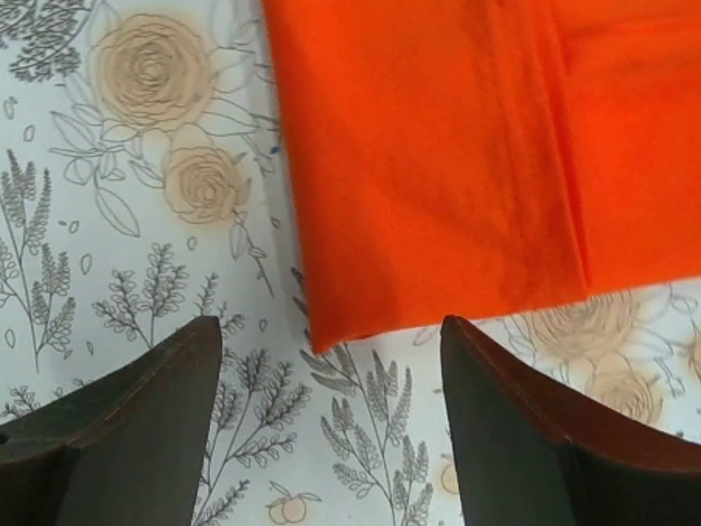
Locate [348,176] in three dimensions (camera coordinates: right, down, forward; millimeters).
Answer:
(-1, -27, 192)

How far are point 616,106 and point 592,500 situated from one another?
0.173m

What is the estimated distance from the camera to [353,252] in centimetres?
19.6

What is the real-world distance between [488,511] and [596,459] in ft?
0.143

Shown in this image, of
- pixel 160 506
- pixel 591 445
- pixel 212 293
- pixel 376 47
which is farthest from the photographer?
pixel 212 293

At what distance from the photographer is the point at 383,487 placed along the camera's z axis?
0.224m

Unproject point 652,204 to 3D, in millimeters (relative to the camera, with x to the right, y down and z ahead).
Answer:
(105, -20, 214)

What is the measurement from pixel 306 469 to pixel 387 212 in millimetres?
98

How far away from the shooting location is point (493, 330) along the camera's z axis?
0.731 feet

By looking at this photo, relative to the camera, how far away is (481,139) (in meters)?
0.195

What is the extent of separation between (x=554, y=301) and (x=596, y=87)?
0.072 m

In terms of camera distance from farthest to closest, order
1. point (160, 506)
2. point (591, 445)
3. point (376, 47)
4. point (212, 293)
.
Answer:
point (212, 293) > point (376, 47) > point (160, 506) > point (591, 445)

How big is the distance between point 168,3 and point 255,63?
3.5 cm

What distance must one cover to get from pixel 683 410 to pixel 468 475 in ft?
0.490

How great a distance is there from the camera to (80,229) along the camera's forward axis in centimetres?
20.6

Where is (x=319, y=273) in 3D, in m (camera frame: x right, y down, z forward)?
(-0.010, 0.003, 0.199)

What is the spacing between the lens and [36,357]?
0.684ft

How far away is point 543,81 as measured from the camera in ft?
0.643

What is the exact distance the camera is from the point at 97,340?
8.26 inches

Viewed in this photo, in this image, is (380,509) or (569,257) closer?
(569,257)

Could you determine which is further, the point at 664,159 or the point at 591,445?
the point at 664,159

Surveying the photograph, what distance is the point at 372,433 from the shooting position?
0.727ft

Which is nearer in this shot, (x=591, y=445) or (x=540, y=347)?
(x=591, y=445)
